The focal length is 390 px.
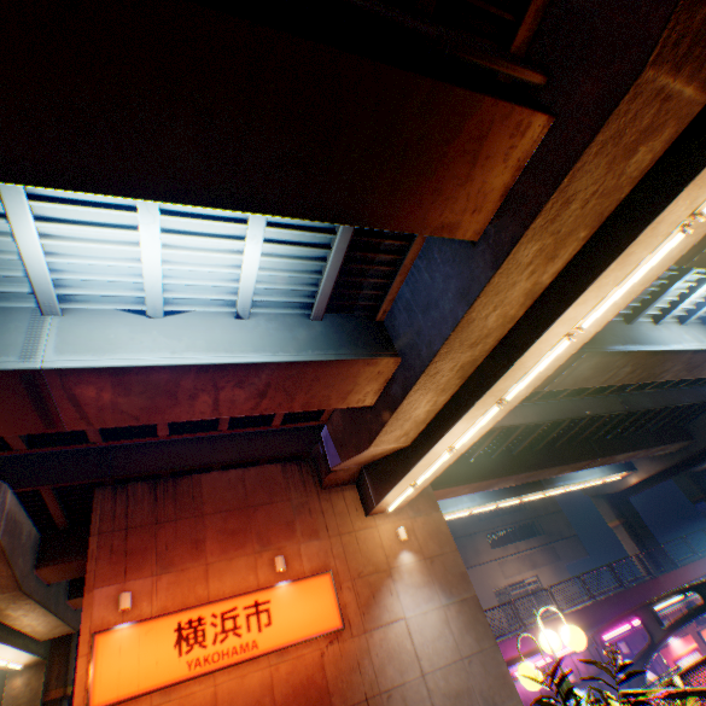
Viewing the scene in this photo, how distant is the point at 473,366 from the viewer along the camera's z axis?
9.09 meters

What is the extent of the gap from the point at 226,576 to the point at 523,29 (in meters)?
14.7

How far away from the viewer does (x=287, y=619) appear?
37.6 ft

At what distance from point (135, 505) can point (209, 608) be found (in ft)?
13.2

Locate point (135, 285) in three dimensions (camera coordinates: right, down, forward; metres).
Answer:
(-4.33, -1.35, 7.57)

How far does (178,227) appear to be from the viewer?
22.7 feet

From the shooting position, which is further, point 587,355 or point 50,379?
point 587,355

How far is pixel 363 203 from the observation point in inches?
230

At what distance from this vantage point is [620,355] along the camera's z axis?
44.0ft

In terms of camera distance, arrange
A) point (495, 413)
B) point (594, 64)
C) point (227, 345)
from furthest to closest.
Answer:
point (495, 413) → point (227, 345) → point (594, 64)

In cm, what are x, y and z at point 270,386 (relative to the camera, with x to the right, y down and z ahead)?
(-189, 77, 879)

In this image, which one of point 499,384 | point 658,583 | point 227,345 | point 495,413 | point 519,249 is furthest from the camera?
point 658,583

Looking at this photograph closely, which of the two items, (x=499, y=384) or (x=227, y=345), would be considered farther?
(x=499, y=384)

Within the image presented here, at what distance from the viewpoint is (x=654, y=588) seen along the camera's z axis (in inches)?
853

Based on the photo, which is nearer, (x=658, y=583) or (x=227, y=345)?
(x=227, y=345)

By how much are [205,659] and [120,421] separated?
7.21m

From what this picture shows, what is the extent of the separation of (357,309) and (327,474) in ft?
23.5

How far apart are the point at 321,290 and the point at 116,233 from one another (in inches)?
158

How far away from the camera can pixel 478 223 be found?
685 cm

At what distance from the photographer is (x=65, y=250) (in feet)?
21.7

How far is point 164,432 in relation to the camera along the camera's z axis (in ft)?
38.0

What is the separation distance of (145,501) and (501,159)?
13.6m

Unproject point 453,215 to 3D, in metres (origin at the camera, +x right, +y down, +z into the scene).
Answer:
(1.67, -2.30, 6.54)
